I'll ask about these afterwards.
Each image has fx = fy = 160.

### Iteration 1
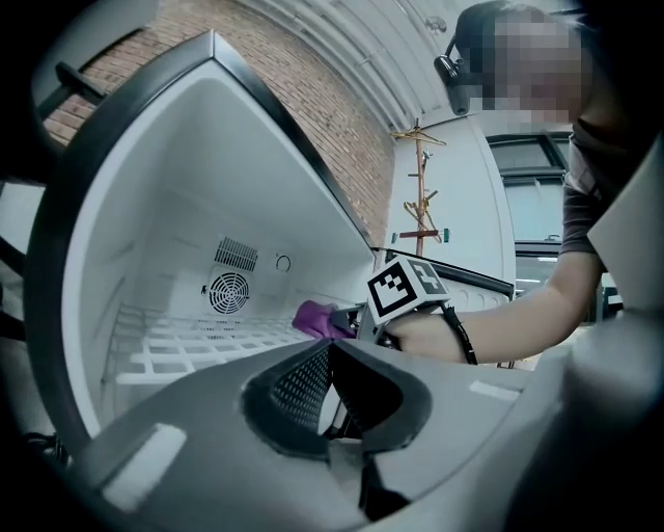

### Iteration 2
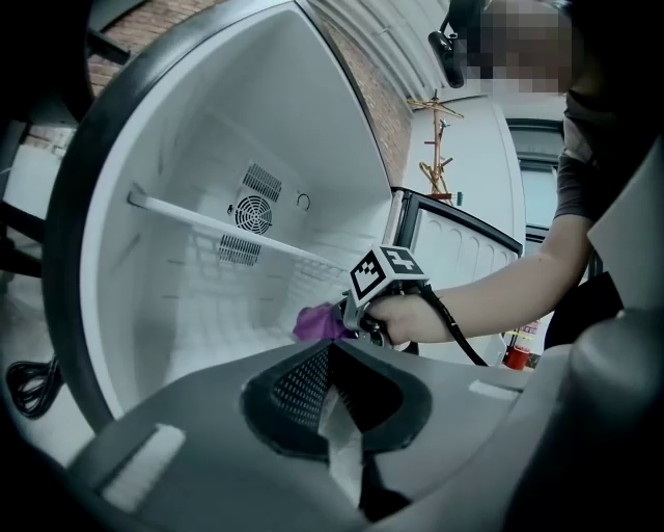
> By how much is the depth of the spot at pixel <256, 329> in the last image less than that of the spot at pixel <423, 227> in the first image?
12.5 in
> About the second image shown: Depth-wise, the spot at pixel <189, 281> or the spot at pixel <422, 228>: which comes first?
The spot at pixel <189, 281>
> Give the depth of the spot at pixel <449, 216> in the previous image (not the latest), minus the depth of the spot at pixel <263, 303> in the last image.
30.8 in
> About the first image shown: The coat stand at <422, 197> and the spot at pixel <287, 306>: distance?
32.3 in
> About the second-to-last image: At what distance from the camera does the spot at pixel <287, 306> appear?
15.9 in
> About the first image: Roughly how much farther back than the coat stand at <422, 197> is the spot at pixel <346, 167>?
15.5 in
